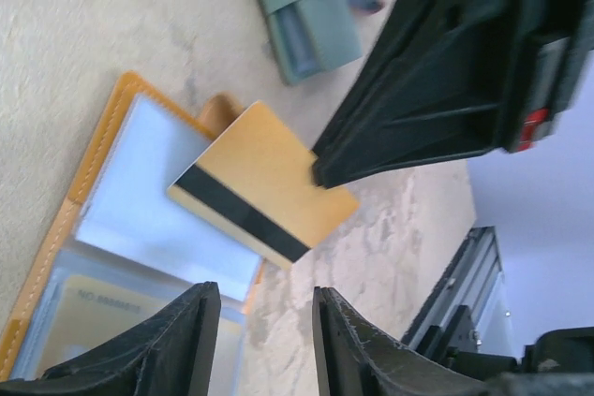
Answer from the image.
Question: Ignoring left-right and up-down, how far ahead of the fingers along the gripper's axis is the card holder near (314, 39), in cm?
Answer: 15.4cm

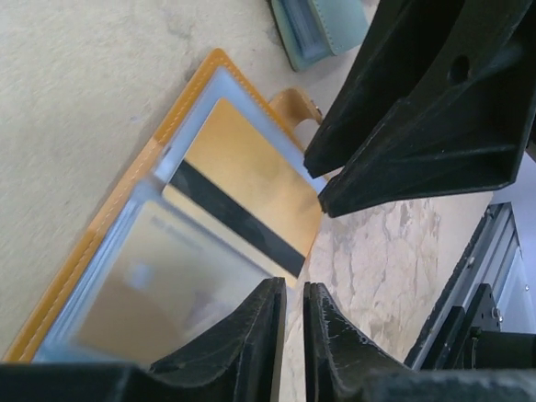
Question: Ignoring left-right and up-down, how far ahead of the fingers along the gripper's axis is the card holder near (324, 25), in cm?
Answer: 14.4cm

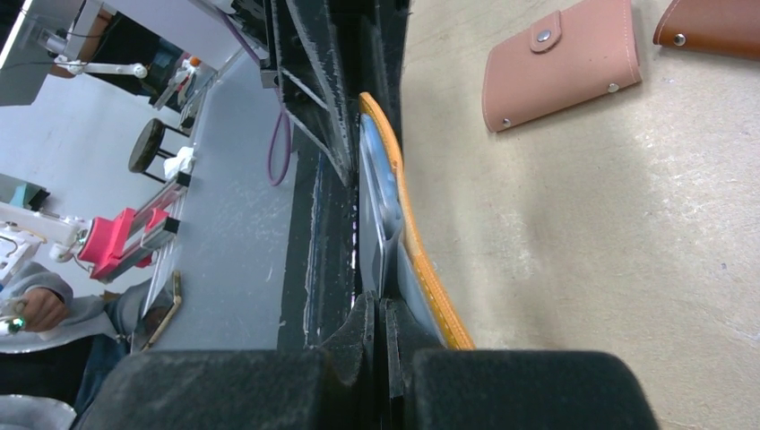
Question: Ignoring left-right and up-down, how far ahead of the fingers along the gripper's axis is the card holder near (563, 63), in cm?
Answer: 18.1cm

